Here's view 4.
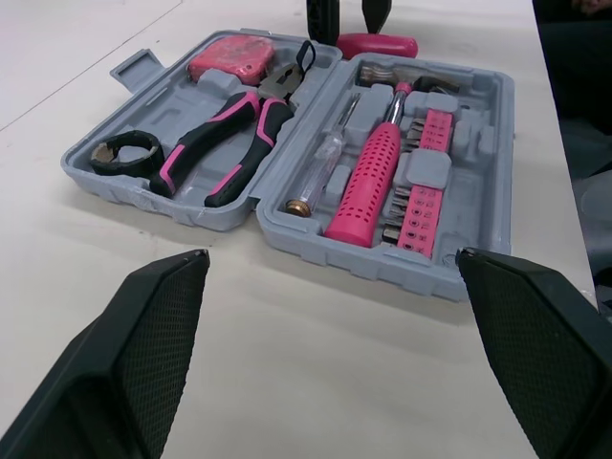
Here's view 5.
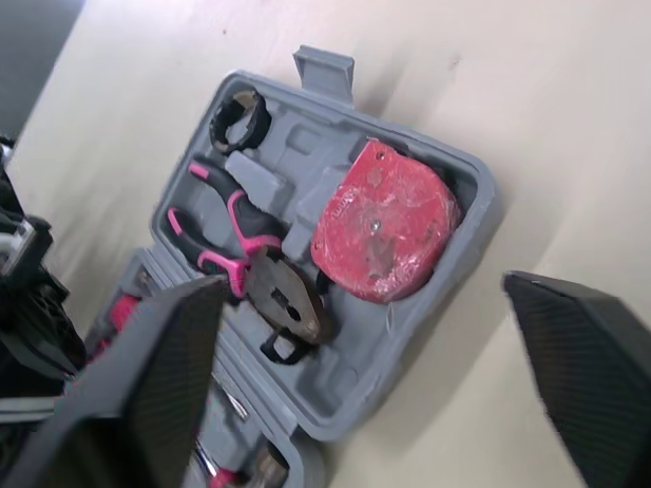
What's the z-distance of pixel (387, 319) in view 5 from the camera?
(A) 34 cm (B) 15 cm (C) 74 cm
B
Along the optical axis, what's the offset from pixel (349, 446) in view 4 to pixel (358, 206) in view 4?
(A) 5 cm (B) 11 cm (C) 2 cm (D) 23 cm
A
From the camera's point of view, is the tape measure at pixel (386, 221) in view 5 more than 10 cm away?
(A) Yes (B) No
A
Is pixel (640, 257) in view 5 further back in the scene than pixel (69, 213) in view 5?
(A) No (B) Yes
A
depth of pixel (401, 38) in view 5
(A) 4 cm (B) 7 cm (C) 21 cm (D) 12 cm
C
